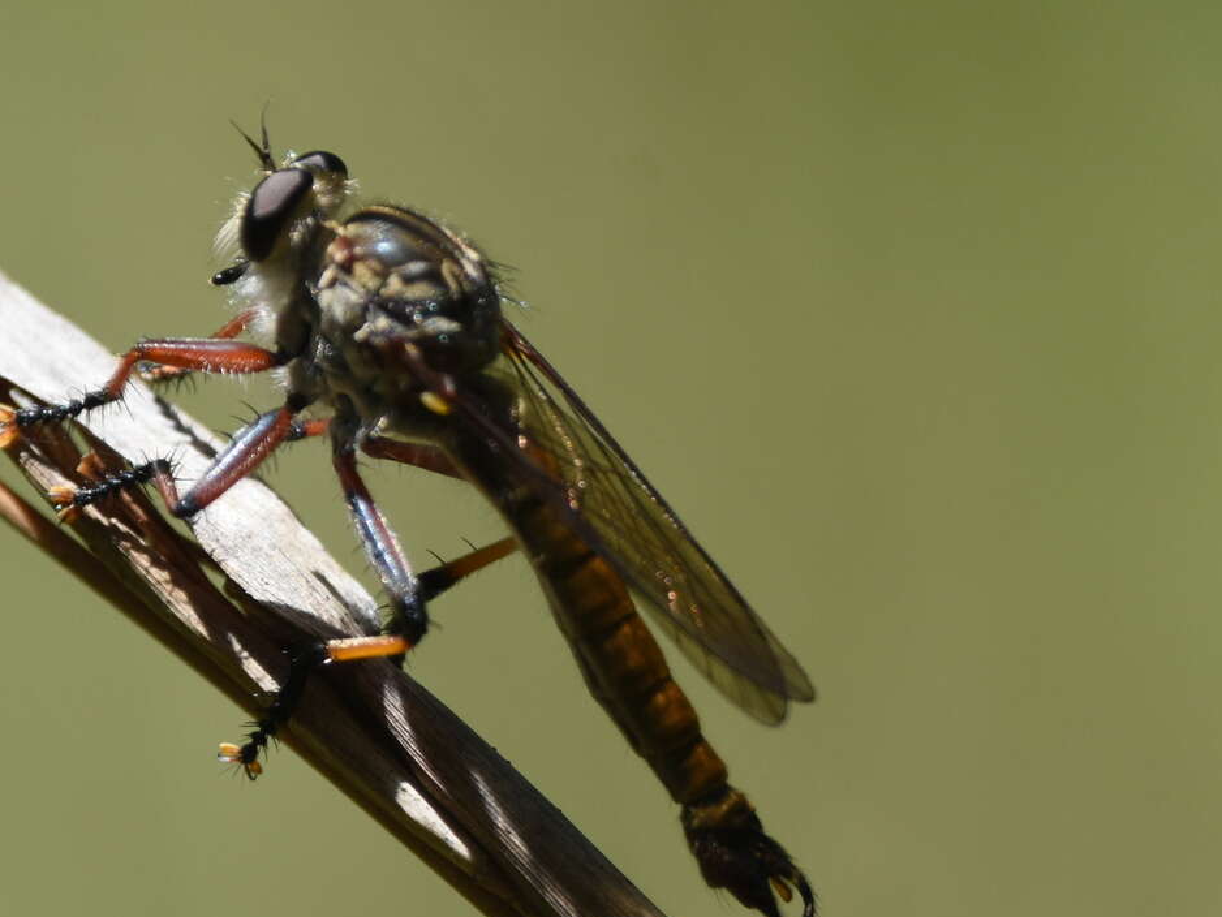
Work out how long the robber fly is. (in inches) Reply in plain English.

0.8 in end to end.

